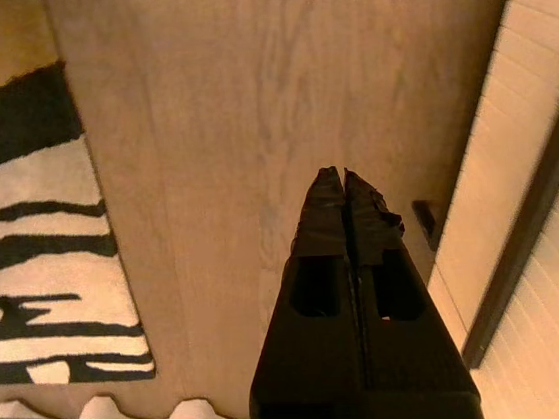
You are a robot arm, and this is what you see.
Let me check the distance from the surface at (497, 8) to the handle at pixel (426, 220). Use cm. 27.3
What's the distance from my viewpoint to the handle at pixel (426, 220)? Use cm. 58.3
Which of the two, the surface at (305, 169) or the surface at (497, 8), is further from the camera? surface at (305, 169)
